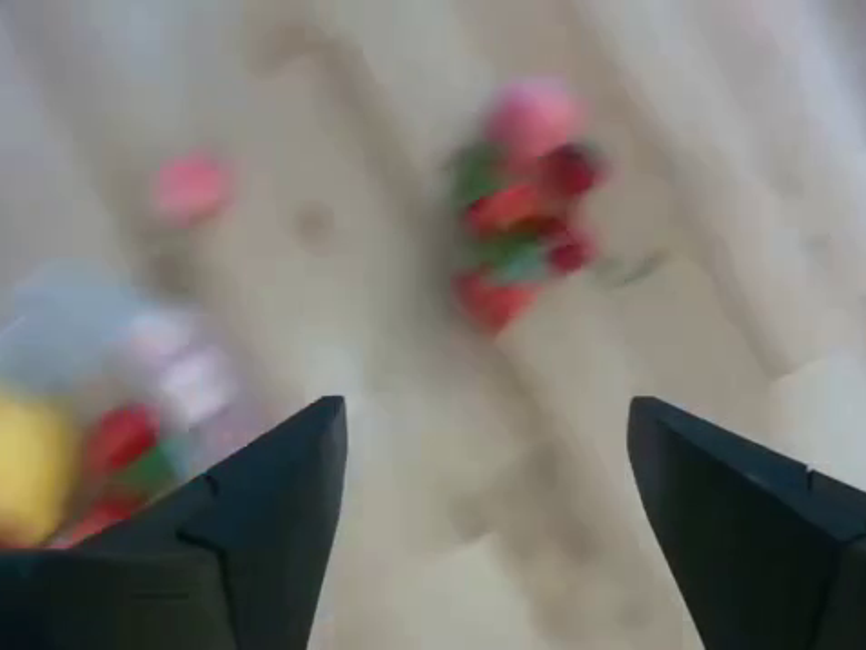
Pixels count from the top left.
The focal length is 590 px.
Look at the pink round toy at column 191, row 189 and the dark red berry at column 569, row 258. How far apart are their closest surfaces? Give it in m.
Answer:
Approx. 0.137 metres.
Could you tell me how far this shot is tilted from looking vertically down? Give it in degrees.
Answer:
Approx. 3°.
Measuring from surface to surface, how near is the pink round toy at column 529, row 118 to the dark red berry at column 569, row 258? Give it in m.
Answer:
Approx. 0.035 metres.
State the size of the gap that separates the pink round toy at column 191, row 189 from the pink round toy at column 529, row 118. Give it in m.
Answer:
Approx. 0.112 metres.
